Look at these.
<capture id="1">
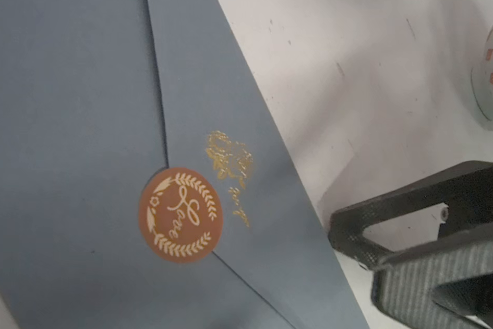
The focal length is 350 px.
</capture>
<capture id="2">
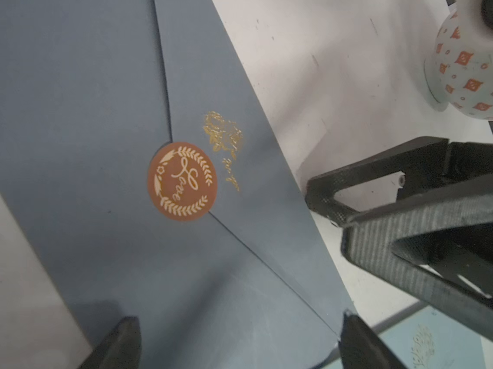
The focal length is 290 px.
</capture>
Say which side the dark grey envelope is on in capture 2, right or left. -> Left
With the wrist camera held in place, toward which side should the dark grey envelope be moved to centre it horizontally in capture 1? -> Right
